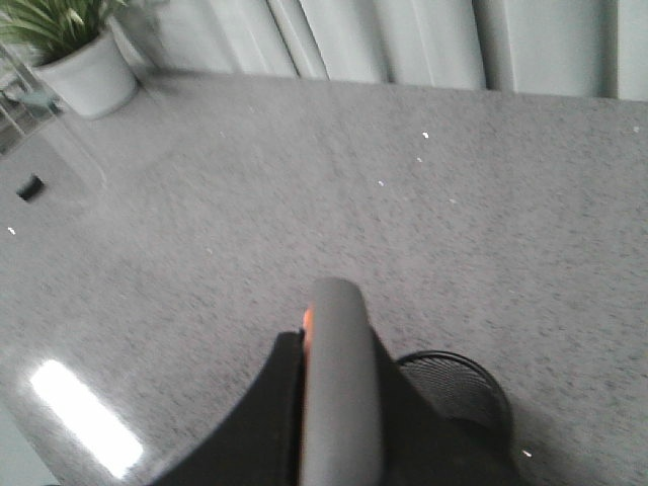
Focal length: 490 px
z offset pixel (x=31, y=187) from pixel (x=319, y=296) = 78.9 cm
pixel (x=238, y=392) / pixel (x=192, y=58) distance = 79.3 cm
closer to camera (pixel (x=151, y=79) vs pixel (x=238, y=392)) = Pixel (x=238, y=392)
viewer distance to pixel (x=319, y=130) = 72.5 cm
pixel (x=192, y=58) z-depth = 103.3 cm
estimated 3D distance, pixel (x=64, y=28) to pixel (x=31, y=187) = 30.7 cm
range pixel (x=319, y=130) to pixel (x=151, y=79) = 57.5 cm
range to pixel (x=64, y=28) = 93.8 cm
